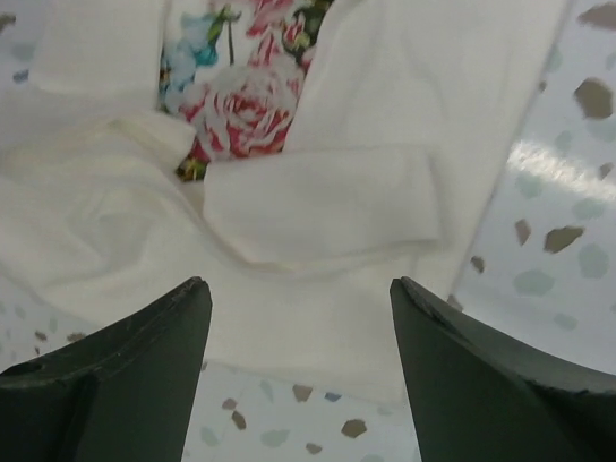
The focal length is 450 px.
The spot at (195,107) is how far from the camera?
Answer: The spot at (195,107) sits about 25.6 centimetres away.
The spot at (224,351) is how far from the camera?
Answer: The spot at (224,351) sits about 28.1 centimetres away.
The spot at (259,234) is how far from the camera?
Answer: The spot at (259,234) sits about 26.2 centimetres away.
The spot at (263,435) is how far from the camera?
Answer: The spot at (263,435) sits about 28.7 centimetres away.
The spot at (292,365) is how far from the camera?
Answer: The spot at (292,365) sits about 27.4 centimetres away.
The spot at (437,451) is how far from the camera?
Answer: The spot at (437,451) sits about 9.9 centimetres away.
